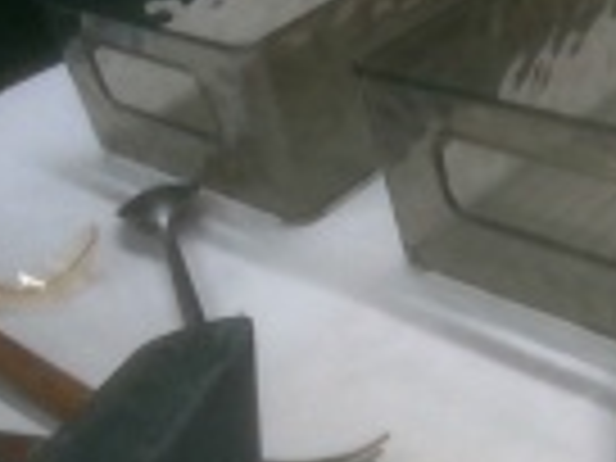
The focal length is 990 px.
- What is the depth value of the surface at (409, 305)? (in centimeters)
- 33.4cm
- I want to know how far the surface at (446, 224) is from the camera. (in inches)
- 12.8in
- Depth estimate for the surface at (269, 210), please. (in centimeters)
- 40.6cm
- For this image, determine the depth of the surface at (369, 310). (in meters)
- 0.337m
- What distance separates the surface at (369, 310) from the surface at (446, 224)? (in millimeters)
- 41mm
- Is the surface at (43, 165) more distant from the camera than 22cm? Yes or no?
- yes
